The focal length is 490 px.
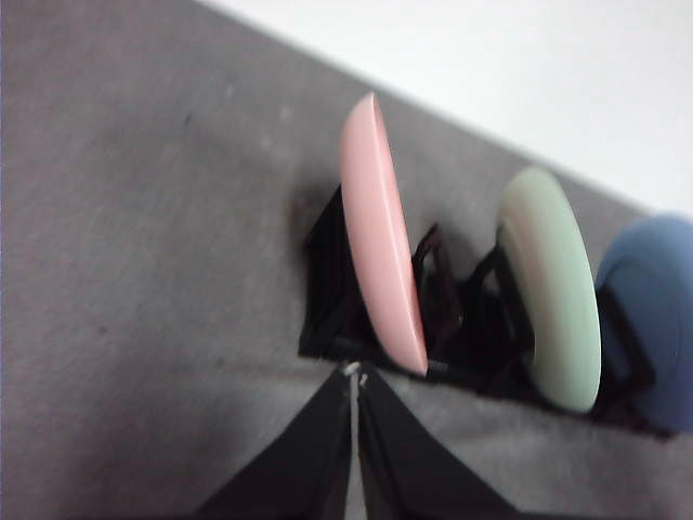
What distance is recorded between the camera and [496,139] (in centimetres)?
80.9

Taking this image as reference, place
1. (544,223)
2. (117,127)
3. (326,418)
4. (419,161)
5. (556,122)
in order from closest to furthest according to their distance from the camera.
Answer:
(326,418) < (544,223) < (117,127) < (419,161) < (556,122)

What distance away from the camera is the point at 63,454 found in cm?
25.1

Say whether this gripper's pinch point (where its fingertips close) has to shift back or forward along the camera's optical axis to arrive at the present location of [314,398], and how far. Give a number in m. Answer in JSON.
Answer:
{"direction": "back", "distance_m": 0.022}

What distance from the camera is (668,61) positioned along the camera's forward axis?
28.11 inches

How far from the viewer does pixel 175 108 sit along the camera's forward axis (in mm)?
471

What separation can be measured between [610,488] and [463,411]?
148 millimetres

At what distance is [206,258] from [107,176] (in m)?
0.100

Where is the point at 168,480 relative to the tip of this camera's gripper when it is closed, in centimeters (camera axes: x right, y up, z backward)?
(-10.1, -8.9, -14.4)

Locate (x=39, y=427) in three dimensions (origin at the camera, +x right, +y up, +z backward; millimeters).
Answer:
(-162, -86, -253)

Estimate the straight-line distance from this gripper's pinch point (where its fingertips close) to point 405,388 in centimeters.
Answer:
27.4

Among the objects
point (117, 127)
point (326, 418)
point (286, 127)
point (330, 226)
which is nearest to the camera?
point (326, 418)

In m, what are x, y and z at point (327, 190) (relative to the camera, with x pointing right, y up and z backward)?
(-0.028, 0.073, -0.505)

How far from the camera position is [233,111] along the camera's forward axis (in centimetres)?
51.5

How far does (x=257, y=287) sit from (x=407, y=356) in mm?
143

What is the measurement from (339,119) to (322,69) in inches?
4.59

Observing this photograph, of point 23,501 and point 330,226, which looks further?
point 330,226

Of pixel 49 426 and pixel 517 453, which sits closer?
pixel 49 426

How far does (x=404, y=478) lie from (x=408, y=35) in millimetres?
709

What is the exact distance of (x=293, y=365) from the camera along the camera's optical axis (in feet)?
1.147

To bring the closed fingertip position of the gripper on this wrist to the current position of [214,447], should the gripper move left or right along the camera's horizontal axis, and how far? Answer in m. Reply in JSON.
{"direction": "left", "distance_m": 0.083}

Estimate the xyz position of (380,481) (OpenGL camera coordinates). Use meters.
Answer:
(0.004, -0.038, -0.084)

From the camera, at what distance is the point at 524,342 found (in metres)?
0.371

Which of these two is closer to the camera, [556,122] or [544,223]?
[544,223]

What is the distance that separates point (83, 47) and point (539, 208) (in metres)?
0.435

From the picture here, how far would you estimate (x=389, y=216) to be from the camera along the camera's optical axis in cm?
26.3

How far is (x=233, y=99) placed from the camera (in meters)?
0.529
